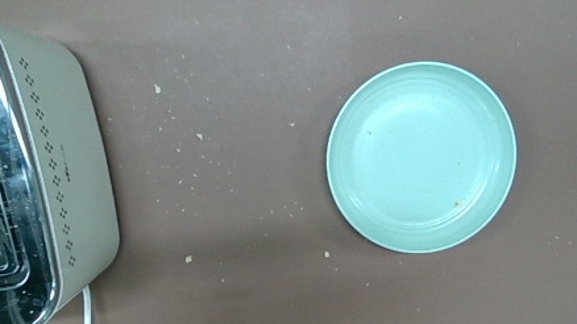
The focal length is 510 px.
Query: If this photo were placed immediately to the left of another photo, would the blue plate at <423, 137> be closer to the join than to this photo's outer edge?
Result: yes
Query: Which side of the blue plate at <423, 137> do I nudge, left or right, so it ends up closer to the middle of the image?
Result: right
